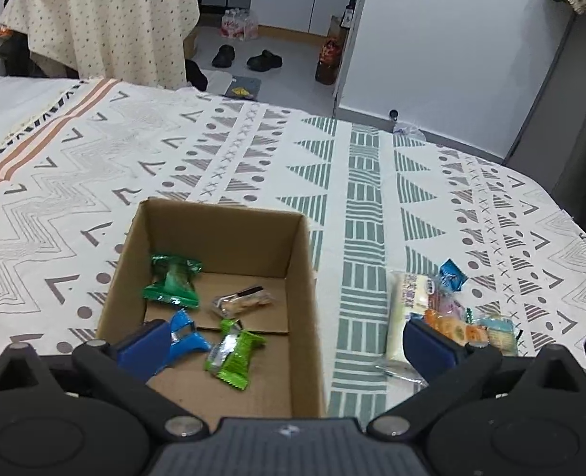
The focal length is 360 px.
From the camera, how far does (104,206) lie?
42.8cm

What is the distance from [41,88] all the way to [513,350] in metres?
1.05

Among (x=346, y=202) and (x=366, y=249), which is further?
(x=346, y=202)

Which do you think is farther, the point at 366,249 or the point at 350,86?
the point at 350,86

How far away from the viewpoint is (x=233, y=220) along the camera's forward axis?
0.32m

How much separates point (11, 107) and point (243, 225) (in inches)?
28.14

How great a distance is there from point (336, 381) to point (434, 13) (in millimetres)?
1485

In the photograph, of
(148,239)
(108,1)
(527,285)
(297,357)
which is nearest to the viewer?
(297,357)

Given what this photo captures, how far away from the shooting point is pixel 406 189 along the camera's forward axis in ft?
1.83

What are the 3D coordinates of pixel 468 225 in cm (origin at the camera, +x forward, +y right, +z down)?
(51.5, 28.0, -1.9)

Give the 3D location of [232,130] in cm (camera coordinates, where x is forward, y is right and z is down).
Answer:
(61.1, -10.8, -19.3)

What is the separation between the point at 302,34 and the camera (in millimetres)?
2407

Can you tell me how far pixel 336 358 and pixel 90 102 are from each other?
696 mm

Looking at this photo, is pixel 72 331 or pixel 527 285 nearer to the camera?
pixel 72 331

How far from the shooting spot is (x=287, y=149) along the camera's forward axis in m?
0.59

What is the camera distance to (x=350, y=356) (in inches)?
13.39

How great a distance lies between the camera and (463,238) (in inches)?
19.30

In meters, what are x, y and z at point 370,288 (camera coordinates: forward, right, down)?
(0.407, 0.091, 0.059)

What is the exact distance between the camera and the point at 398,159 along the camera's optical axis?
61.6 cm

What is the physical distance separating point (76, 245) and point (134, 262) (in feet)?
0.51

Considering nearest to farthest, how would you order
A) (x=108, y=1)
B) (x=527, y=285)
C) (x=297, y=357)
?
(x=297, y=357) < (x=527, y=285) < (x=108, y=1)

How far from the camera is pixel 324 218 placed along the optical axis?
485 millimetres

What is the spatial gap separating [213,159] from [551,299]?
0.58 metres
